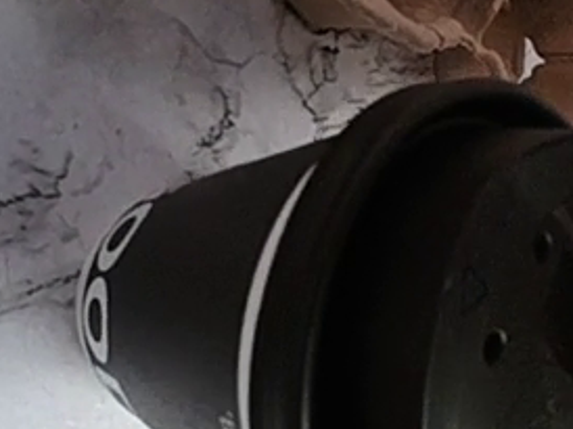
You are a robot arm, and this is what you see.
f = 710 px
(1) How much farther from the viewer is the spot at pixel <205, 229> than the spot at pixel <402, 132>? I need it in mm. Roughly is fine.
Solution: Estimated 20 mm.
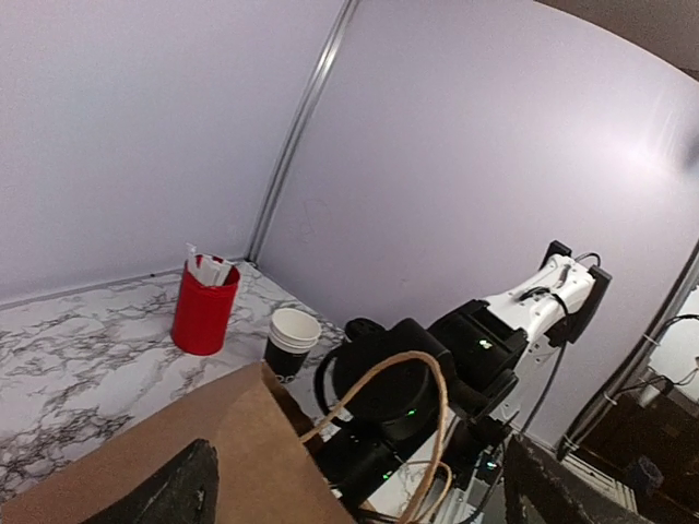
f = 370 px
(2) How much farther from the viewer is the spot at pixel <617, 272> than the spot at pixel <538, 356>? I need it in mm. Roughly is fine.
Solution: Estimated 179 mm.
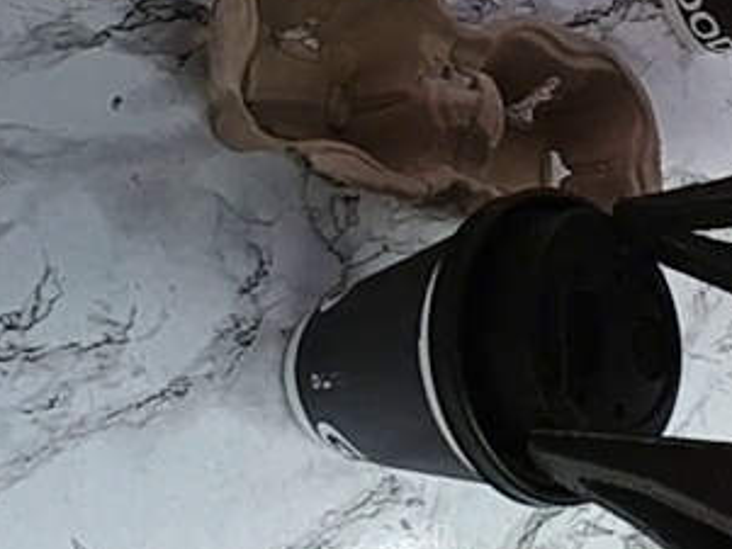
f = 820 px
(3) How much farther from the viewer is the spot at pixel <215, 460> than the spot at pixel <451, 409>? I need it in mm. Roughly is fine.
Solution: Estimated 83 mm.
